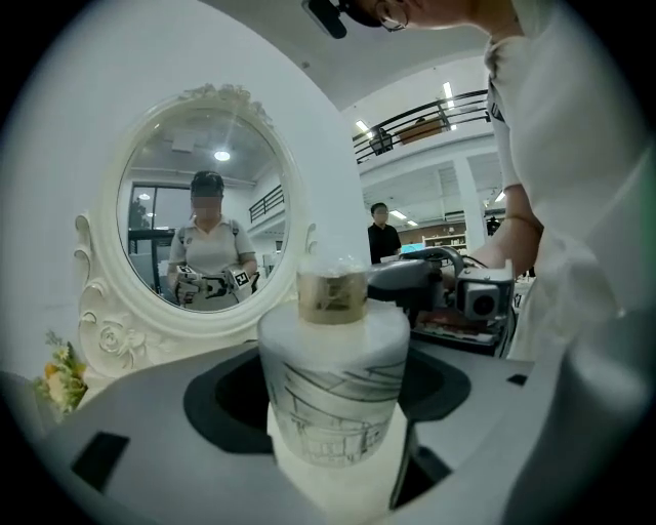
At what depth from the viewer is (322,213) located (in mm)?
582

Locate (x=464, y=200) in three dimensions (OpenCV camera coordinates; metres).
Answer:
(1.924, -0.864, 1.682)

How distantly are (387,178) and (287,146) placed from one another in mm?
2558

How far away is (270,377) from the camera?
0.074 meters

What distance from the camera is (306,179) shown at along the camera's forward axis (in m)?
0.523

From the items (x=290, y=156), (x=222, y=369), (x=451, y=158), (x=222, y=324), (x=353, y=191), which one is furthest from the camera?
(x=451, y=158)

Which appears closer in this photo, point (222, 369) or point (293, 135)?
point (222, 369)

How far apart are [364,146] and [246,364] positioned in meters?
3.906

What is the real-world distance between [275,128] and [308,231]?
368 millimetres

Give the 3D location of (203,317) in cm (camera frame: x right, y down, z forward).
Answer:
(-25.2, 11.3, 25.1)

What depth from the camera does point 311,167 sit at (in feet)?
1.790

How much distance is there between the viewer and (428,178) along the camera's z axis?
7.848ft

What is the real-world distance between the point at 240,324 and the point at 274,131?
22.47 inches

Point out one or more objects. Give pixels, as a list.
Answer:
- oval mirror (200, 220)

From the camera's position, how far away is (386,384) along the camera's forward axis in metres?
0.064

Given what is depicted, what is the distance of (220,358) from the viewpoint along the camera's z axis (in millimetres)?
67

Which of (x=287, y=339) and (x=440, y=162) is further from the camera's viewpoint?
(x=440, y=162)

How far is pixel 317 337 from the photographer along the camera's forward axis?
6.9cm
